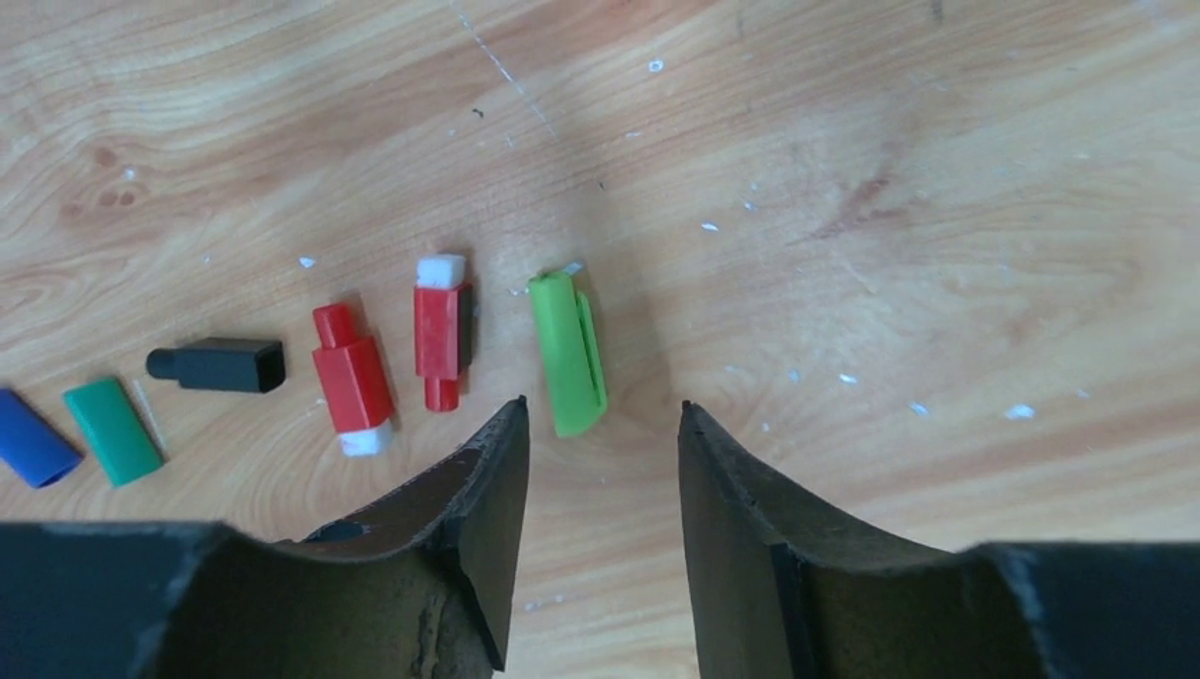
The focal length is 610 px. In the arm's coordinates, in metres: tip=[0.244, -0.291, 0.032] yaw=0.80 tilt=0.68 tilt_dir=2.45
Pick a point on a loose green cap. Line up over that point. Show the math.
Loose green cap: at (569, 352)
Where the gripper would land: (608, 400)
Error right in the picture ≈ -0.010 m
Error up in the picture ≈ 0.014 m
Picture right, in the arm's axes = (cos(yaw), sin(yaw)) = (cos(0.80), sin(0.80)) = (0.697, 0.717)
Picture up, in the arm's axes = (-sin(yaw), cos(yaw)) = (-0.717, 0.697)
Move = error right * picture right + error up * picture up = -0.010 * (0.697, 0.717) + 0.014 * (-0.717, 0.697) = (-0.017, 0.003) m
New position = tip + move = (0.244, -0.291) + (-0.017, 0.003) = (0.227, -0.288) m
Length of the move = sqrt((-0.017)^2 + 0.003^2) = 0.017 m
Already lined up (within 0.02 m)? 0.017 < 0.02, so yes
